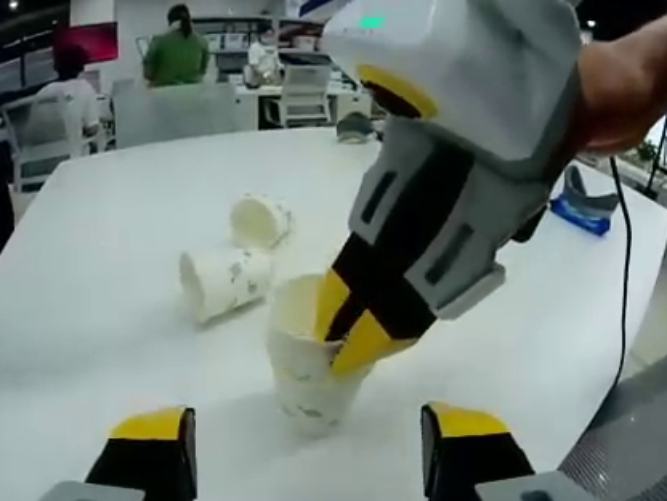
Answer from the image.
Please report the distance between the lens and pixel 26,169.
Depth: 123.3 cm.
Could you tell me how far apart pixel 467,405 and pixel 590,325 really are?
~25.8 cm
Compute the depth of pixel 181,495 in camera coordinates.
Estimated at 5.9 cm.
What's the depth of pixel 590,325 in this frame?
Around 36.3 cm.
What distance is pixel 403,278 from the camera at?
Estimated at 14.7 cm.
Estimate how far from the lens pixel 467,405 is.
Close to 26.6 cm.
